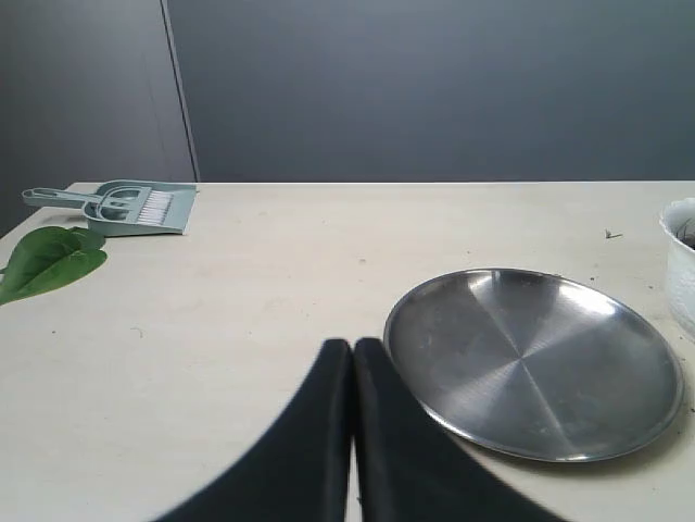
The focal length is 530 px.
Q: Is the pot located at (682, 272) on the gripper's right or left side?
A: right
Q: Is the steel plate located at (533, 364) on the gripper's right or left side?
A: right
Q: Project the fingertip-to-steel plate vector onto the approach axis: how long is it (millimeters)?
A: 237 millimeters
